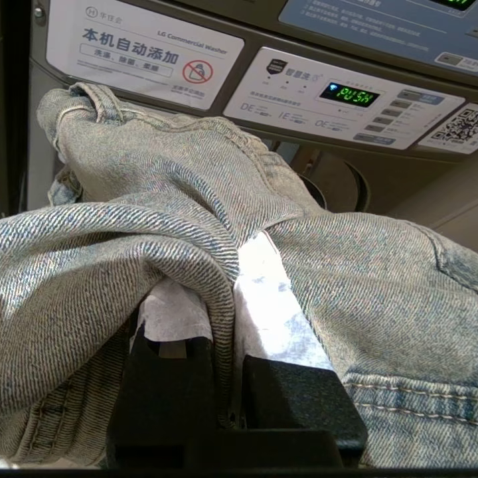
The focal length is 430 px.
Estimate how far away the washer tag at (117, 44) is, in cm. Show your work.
Actual size ≈ 19.2 cm
Edge pixels: (49, 26), (227, 74)
Size in pixels = √((227 - 49)² + (74 - 26)²) = 184 px
Depth = focal length · actual size / size in pixels = 430 · 19.2 / 184 = 44.9 cm
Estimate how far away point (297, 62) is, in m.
0.462
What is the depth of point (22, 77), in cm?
56.3
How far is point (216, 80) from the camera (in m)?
0.483
